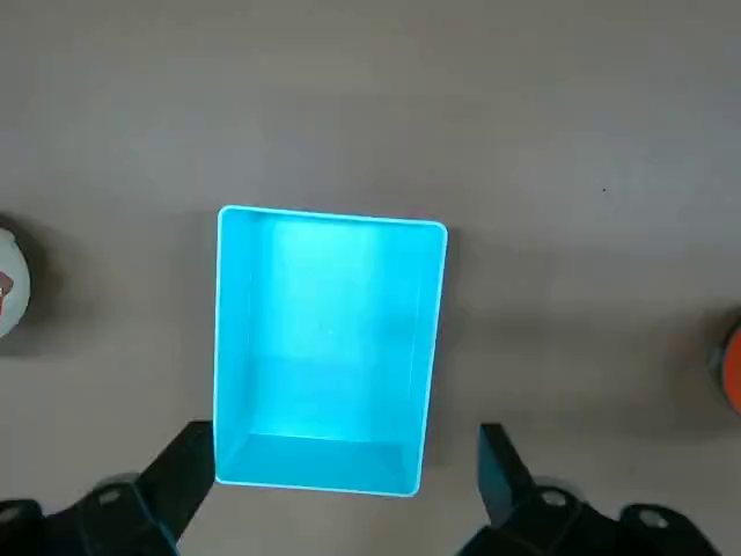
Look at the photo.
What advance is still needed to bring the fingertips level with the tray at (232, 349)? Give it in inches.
15in

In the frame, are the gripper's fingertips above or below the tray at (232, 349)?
below

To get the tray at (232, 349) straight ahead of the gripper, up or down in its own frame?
down

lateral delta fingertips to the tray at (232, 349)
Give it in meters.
0.17m to the left

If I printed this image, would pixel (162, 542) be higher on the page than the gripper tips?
no

